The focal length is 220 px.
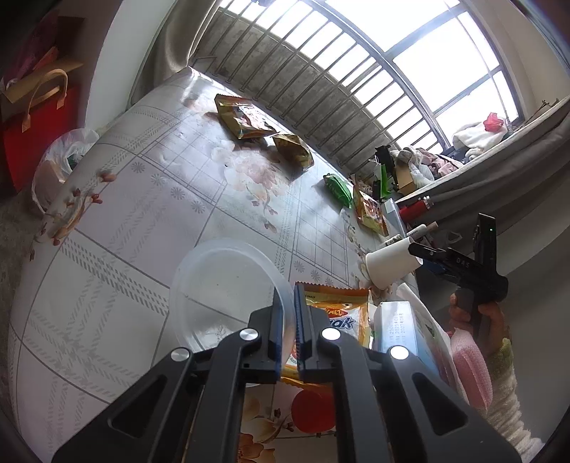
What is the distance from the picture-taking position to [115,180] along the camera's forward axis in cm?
14.8

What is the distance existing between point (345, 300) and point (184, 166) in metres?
0.21

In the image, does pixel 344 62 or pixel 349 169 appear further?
pixel 349 169

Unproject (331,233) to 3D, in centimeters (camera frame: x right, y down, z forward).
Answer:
(7.2, -1.0, 33.2)

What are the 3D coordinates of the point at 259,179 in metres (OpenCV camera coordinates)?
(-0.034, -0.080, 0.281)

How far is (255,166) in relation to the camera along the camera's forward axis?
0.29 meters

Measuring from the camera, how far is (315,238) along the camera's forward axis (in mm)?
298

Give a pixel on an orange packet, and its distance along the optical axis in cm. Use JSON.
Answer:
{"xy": [337, 313], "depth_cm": 17.4}

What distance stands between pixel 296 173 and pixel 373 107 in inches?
69.30

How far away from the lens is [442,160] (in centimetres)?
127.2

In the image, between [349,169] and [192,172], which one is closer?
[192,172]

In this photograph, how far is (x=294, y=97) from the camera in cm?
160.5

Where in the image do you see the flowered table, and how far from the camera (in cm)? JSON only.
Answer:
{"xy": [124, 230], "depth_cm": 13.9}

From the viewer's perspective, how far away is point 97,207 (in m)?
0.13

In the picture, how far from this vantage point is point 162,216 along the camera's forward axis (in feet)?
0.55

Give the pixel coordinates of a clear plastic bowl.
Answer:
(220, 285)

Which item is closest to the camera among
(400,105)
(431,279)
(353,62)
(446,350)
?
(446,350)

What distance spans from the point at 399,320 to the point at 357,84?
1931mm

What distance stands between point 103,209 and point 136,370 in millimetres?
125

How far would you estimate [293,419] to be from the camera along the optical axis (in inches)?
5.28

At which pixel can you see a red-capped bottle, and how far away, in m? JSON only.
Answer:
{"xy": [314, 410], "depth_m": 0.128}
